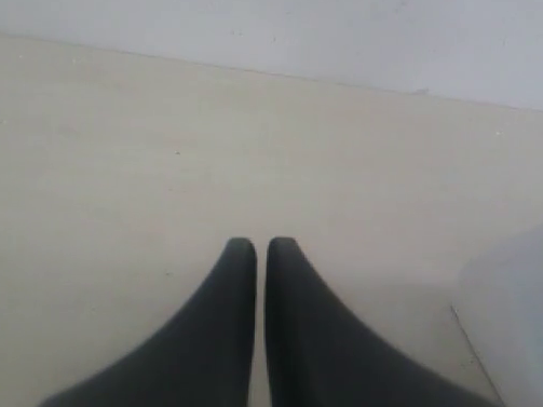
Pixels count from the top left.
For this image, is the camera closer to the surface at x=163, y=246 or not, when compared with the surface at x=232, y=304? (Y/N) N.
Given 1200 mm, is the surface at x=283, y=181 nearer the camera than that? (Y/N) Y.
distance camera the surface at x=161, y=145 494 mm.
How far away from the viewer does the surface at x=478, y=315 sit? 403 mm.
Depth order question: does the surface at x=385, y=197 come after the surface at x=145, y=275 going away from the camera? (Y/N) Y.
